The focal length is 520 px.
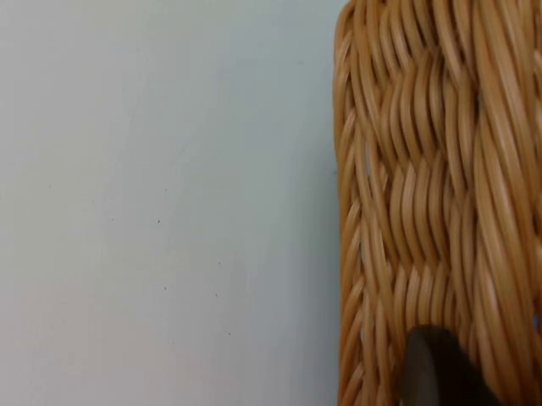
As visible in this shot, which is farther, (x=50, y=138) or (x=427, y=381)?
(x=50, y=138)

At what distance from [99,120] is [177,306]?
0.302 ft

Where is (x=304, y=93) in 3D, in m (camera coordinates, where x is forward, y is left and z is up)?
(0.317, -0.018, 0.073)

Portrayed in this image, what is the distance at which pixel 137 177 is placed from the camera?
0.240 meters

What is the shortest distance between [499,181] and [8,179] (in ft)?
0.587

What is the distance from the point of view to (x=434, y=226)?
12.5cm

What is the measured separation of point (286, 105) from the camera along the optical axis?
30.6 cm

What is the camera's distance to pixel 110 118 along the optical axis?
23.4 centimetres

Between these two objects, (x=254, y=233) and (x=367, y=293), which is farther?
(x=254, y=233)

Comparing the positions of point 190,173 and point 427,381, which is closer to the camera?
point 427,381

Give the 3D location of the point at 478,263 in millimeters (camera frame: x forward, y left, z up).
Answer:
(106, -42, -10)

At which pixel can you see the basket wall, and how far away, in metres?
(424, 169), 0.128 metres

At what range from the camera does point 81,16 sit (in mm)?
230

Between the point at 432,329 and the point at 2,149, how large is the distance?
174 mm

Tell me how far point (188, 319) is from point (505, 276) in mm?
174

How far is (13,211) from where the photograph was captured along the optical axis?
0.204 m

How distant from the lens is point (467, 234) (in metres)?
0.111

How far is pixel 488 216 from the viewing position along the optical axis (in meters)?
0.106
